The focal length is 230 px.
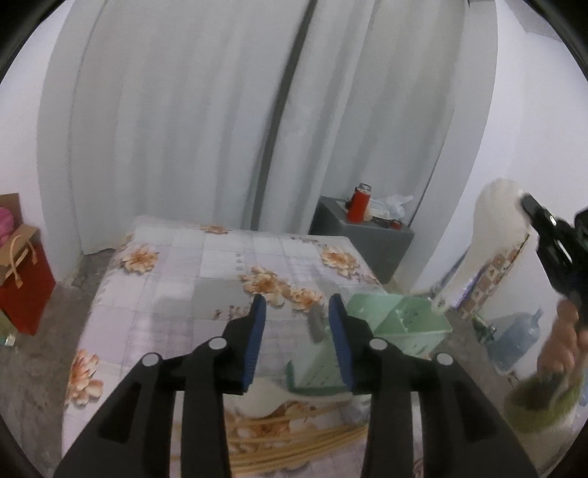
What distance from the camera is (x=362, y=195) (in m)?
1.009

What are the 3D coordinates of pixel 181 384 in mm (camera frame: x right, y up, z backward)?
(-40, -49, -62)

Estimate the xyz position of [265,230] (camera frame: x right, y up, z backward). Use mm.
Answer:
(-139, 83, -1074)

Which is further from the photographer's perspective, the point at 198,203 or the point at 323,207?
the point at 323,207

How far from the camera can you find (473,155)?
3.004 feet

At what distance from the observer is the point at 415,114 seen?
105.2 cm

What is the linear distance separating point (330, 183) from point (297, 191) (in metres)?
0.272

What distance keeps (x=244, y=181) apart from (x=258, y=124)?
0.867 feet

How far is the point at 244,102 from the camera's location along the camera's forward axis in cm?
77.6

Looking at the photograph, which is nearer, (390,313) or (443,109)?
(390,313)

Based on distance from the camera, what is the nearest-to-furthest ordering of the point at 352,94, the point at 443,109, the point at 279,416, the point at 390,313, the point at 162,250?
1. the point at 279,416
2. the point at 390,313
3. the point at 162,250
4. the point at 352,94
5. the point at 443,109

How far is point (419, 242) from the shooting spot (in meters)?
1.327

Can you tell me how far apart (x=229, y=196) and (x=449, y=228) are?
1.260m

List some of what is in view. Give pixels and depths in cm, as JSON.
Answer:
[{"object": "green organizer", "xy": [401, 327], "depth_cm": 25.6}, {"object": "floral cloth bedspread", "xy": [205, 265], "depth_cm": 43.5}]

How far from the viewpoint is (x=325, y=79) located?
75.5 centimetres

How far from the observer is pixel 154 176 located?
0.830 meters

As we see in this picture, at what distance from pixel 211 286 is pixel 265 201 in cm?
68.5

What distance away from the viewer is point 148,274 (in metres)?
0.361
